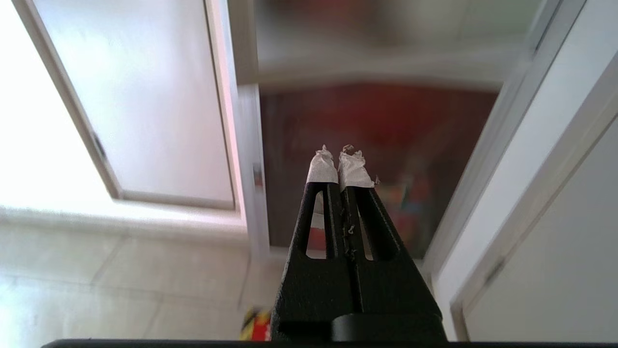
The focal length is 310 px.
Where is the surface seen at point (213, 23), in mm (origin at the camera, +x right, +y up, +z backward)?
(-276, 423, -875)

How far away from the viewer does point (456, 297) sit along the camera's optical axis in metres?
0.981

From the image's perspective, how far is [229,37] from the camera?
2.240 feet

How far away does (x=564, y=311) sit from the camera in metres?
0.589

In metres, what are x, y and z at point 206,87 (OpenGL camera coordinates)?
(-0.336, 0.278, -1.000)

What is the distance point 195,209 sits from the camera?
1.338 meters

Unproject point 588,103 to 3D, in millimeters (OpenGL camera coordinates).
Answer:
(488, 124, -547)

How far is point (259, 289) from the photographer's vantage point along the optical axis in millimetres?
1252

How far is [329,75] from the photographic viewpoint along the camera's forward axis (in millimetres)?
711

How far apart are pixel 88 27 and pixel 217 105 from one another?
0.422 meters

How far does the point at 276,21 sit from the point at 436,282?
1.037m

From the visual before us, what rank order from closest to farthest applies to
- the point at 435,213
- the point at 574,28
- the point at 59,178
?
the point at 574,28 → the point at 435,213 → the point at 59,178

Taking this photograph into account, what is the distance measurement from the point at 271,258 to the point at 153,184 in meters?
0.590

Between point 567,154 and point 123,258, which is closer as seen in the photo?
point 567,154

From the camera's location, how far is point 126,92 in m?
1.037

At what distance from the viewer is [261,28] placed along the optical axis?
67.7 centimetres

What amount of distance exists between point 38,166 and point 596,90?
1.760 meters

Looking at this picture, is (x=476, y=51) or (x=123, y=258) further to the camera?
(x=123, y=258)

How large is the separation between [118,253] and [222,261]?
46.5 centimetres

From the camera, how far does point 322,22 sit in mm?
650

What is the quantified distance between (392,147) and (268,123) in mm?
330

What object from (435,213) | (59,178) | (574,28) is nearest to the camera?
(574,28)

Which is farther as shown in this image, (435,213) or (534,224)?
(435,213)
